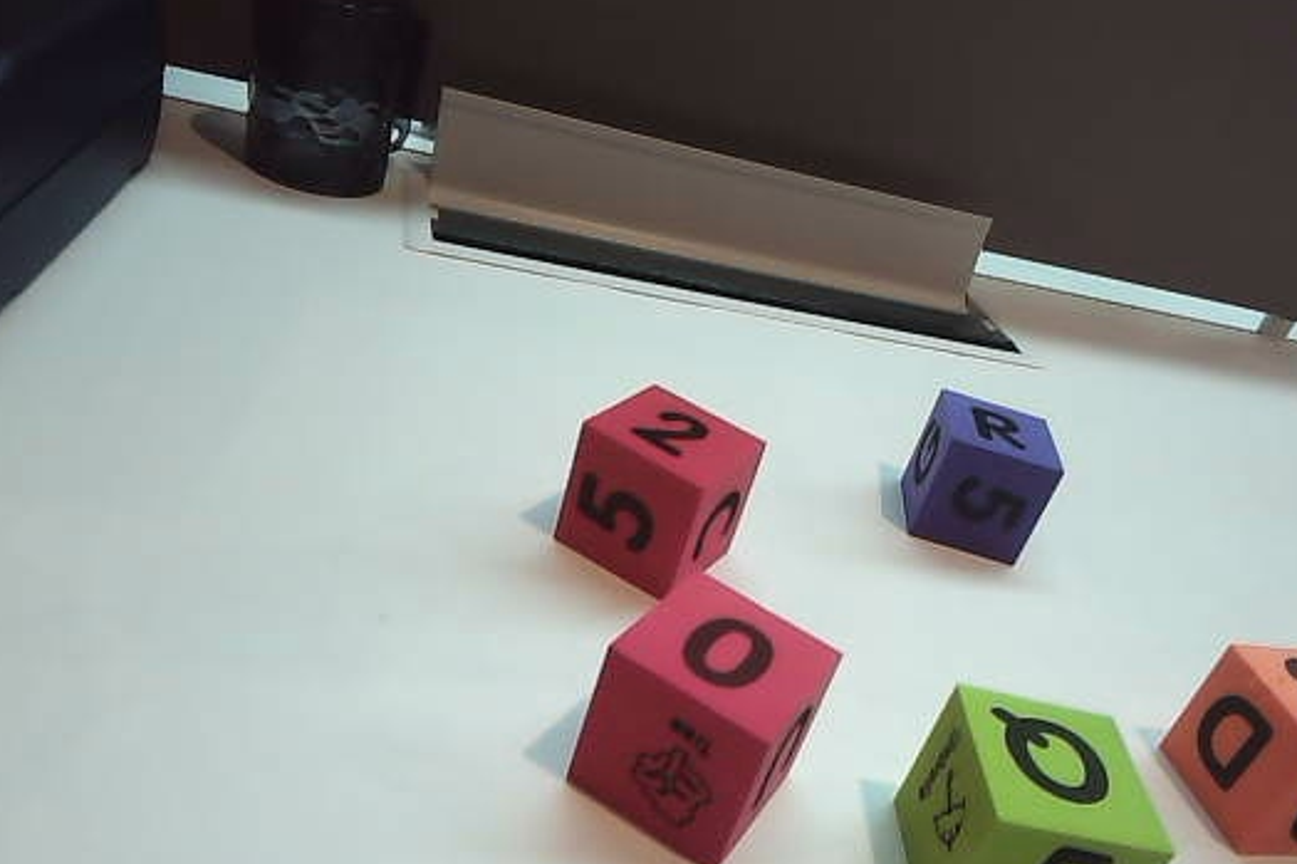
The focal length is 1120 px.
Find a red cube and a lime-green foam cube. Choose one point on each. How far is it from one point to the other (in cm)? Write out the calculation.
Red cube: pixel (664, 471), depth ≈ 37.7 cm
Lime-green foam cube: pixel (1033, 833), depth ≈ 28.4 cm
Gap across the image ≈ 13.7 cm
Depth gap = 37.7 − 28.4 = 9.3 cm
Total distance = √(gap across the image² + depth gap²) = √(13.7² + 9.3²) = 16.6 cm
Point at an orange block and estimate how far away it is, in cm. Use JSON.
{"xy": [1293, 751], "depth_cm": 36.1}
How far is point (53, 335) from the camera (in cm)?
42.6
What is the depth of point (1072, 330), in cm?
80.0
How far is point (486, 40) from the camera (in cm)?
66.8
